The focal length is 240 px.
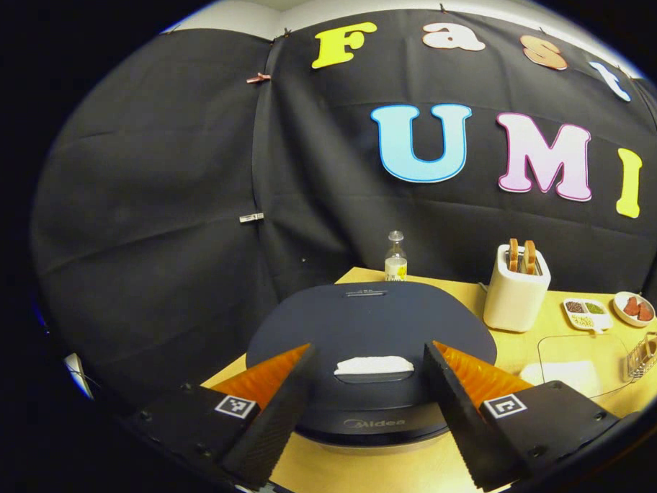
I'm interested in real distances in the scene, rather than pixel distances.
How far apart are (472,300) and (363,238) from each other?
0.422 meters

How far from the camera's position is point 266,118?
810 mm

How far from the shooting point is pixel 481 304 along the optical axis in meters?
0.499

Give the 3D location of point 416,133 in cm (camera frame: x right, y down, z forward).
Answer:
(26.1, -41.5, 61.5)

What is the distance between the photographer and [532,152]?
443 millimetres

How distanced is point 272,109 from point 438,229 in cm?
86.7

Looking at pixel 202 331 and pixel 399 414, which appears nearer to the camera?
pixel 399 414

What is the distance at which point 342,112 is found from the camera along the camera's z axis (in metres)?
0.699

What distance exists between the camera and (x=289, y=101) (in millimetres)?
754

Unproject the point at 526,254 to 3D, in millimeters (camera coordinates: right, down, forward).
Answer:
(422, 19, 361)

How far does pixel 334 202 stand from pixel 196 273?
0.576 meters

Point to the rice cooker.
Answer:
(372, 347)

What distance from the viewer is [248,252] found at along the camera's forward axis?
90.6 cm

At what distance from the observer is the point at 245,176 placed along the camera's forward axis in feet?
2.821

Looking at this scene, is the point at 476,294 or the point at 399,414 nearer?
the point at 399,414

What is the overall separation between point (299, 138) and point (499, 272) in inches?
32.08

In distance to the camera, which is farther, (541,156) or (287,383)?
(541,156)

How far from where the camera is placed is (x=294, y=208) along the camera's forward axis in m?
0.869
